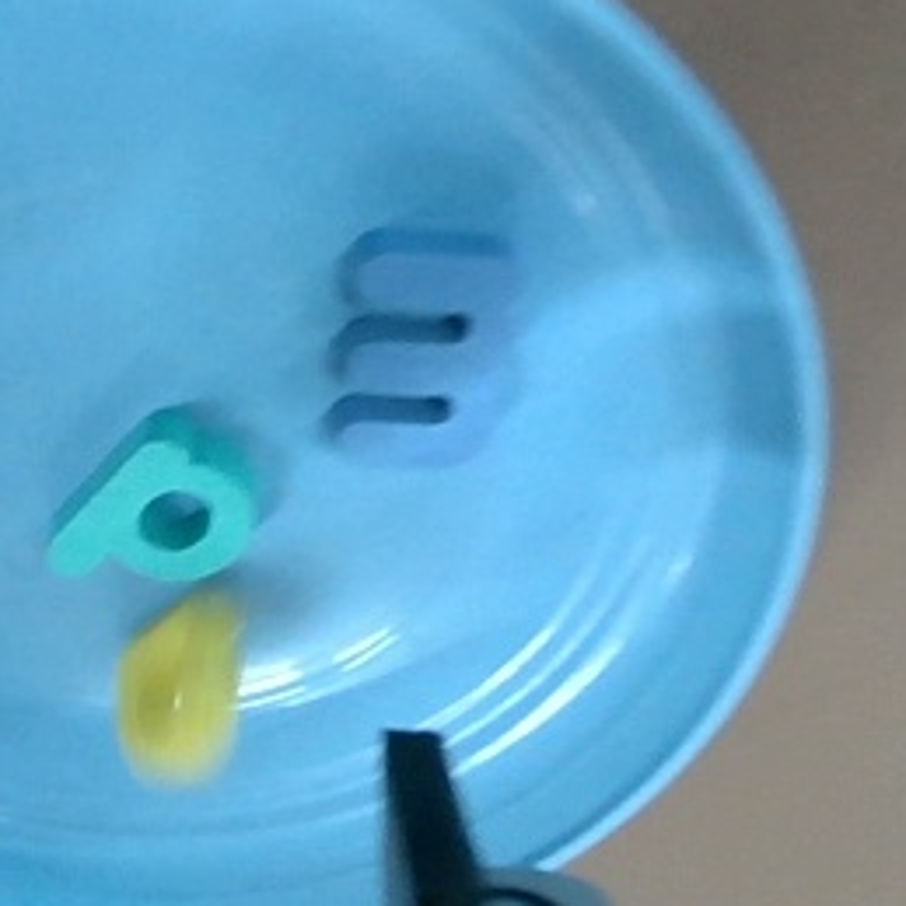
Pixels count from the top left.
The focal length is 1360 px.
What's the actual width across the yellow letter at pixel (180, 687)? Roughly is fine. Reply in plain English.
Answer:
The true width of the yellow letter at pixel (180, 687) is 20mm.
how long is the yellow letter at pixel (180, 687) actually, not in the image
Roughly is fine. Reply in plain English.
Answer:
End to end, the yellow letter at pixel (180, 687) spans about 31mm.
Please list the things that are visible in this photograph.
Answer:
A blue letter-shaped piece, a teal letter-shaped piece, a blurred yellow object, a light blue container, a brownish surface and part of a dark gripper are visible.
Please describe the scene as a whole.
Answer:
A shiny, light blue container with a curved rim rests against a plain brownish background. Inside it are a blue piece shaped like the letter m, a teal piece with a round hole and a short stem, and a blurred yellow object. A dark gripper part extends into view from the bottom edge.
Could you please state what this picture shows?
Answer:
The picture shows a close view into a rounded blue container holding a few small, colourful pieces, with part of a dark gripper at the lower edge.
